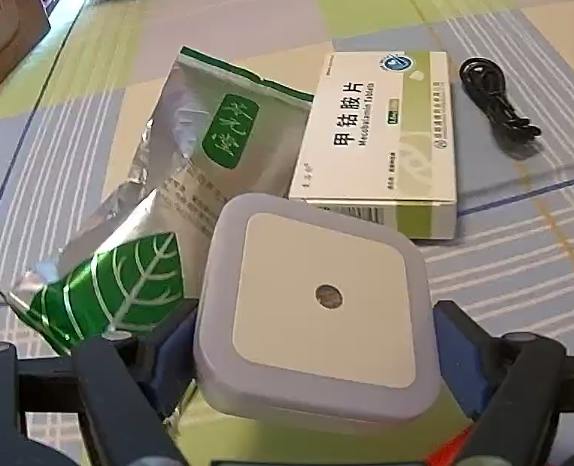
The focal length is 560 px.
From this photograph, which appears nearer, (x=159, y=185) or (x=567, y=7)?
(x=159, y=185)

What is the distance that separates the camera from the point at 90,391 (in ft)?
0.270

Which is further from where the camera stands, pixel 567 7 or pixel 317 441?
pixel 567 7

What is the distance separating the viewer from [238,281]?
14.0 cm

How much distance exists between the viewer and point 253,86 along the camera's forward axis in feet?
0.983

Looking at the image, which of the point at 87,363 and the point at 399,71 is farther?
the point at 399,71

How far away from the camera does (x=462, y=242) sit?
0.798ft

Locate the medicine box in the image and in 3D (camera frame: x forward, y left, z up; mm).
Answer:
(381,137), at (258, -44, 45)

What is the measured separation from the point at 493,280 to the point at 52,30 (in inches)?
17.13

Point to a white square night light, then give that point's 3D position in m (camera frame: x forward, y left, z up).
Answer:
(320, 310), at (0.141, -0.008, -0.020)

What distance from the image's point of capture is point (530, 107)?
0.296 meters

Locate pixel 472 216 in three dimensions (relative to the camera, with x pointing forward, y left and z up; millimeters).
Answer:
(252, -86, 7)

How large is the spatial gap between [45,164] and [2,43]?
0.156 m

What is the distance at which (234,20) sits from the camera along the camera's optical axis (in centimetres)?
41.6

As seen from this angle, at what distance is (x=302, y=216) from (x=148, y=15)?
1.187 ft

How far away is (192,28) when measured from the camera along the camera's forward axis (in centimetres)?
41.8

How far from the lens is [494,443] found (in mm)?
67

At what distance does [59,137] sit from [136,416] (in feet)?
1.015

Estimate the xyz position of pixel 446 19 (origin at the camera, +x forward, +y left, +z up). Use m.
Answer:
(0.373, -0.115, 0.153)
